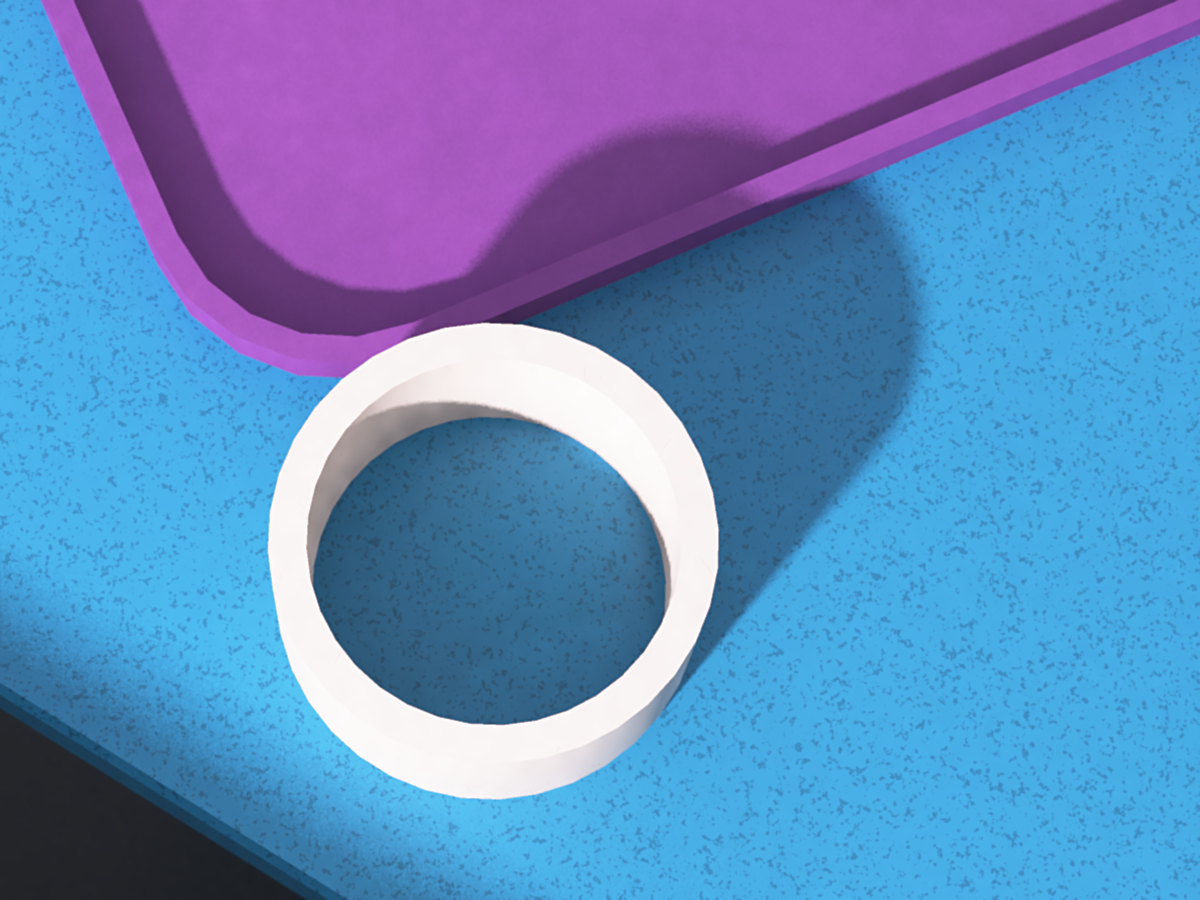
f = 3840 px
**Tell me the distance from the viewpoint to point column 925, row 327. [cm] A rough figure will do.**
84 cm.

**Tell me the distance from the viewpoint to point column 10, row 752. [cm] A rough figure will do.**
154 cm.

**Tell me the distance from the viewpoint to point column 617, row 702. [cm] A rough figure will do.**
77 cm.

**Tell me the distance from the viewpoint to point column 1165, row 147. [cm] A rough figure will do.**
86 cm.

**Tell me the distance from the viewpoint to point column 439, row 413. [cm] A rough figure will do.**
82 cm.

